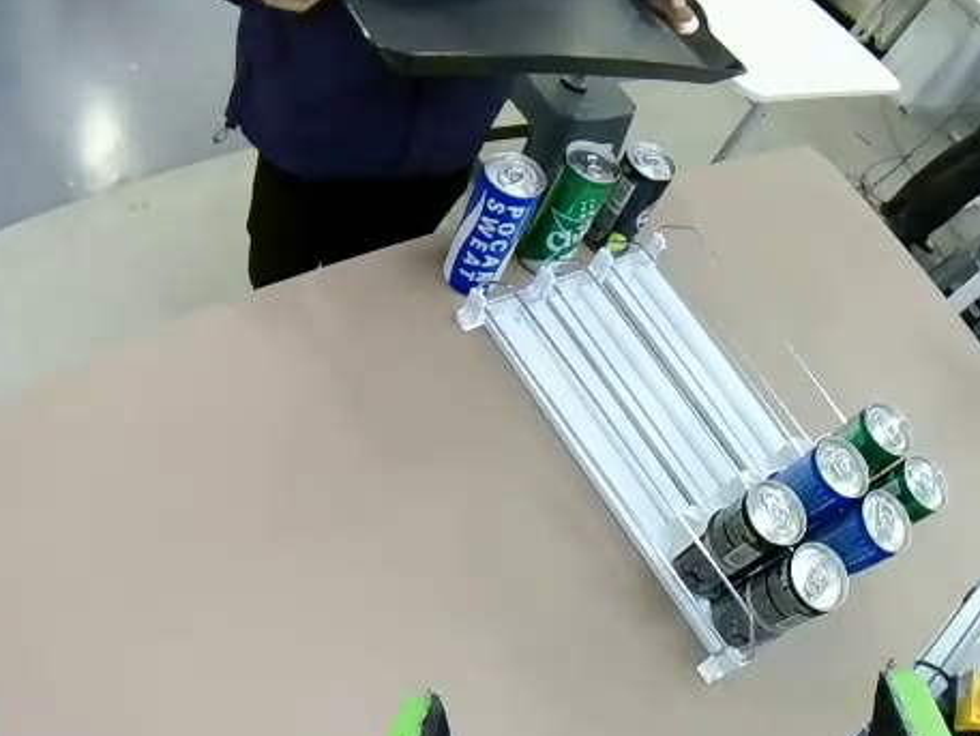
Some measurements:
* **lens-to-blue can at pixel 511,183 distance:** 58 centimeters
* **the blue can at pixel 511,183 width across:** 5 centimeters
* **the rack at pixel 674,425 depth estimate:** 70 centimeters
